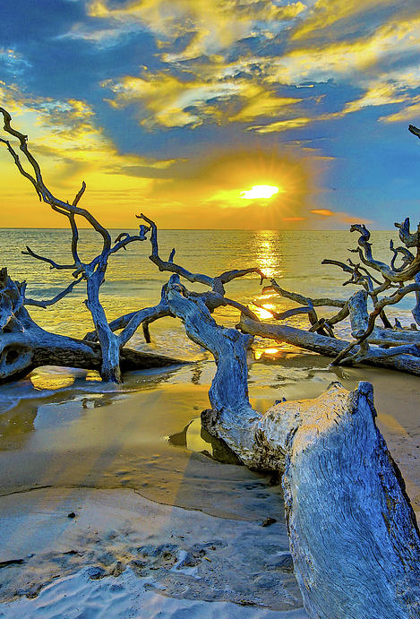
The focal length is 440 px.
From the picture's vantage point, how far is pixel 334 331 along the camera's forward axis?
11.4 m

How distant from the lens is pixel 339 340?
8610mm

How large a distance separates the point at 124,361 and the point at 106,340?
620mm

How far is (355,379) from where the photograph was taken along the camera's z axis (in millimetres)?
7216

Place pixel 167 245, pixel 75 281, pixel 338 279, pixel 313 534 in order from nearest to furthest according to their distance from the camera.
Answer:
pixel 313 534 < pixel 75 281 < pixel 338 279 < pixel 167 245

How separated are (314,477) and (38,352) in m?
6.07

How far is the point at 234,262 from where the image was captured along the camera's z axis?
3552 centimetres

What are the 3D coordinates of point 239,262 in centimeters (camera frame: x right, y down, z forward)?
(243, -382, 3556)

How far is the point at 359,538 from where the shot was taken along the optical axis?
190cm

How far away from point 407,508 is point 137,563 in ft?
5.31

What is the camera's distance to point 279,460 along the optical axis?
3568 millimetres

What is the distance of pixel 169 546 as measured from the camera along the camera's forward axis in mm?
2794

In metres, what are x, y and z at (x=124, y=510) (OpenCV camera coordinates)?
(-0.65, 1.52, 3.27)

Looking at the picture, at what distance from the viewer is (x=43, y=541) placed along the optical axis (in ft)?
9.51

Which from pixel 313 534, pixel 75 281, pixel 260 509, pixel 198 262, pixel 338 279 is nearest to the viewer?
pixel 313 534

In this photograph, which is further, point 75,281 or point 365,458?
point 75,281

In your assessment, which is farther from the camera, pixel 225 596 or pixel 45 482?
pixel 45 482

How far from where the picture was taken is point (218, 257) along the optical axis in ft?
131

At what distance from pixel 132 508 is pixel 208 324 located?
12.6 ft

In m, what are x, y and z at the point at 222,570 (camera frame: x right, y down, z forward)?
(0.08, 1.56, 2.54)

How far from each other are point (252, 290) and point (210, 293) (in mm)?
11130

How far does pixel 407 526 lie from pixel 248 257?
38.6m

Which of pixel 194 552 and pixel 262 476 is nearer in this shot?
pixel 194 552
